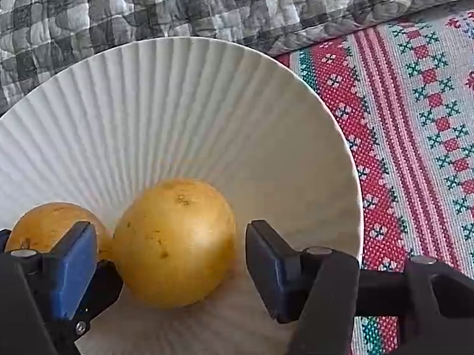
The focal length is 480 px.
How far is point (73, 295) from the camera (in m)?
0.101
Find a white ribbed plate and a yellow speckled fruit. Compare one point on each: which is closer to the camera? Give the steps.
White ribbed plate: pixel (139, 115), depth ≈ 23.2 cm
Yellow speckled fruit: pixel (174, 241), depth ≈ 16.1 cm
Depths: 16.1 < 23.2
Answer: yellow speckled fruit
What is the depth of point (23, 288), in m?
0.079
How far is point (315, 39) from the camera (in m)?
0.225
